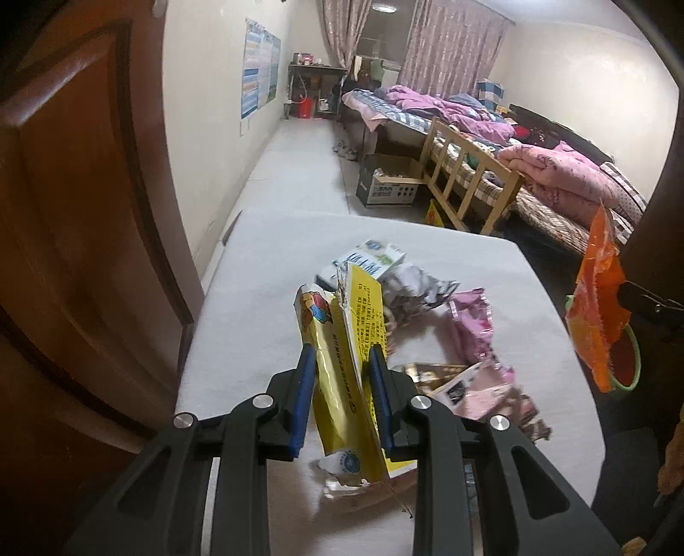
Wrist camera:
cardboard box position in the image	[391, 182]
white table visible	yes
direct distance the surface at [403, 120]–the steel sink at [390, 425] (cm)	no steel sink visible
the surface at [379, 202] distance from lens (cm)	130.7
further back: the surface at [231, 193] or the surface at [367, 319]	surface at [231, 193]
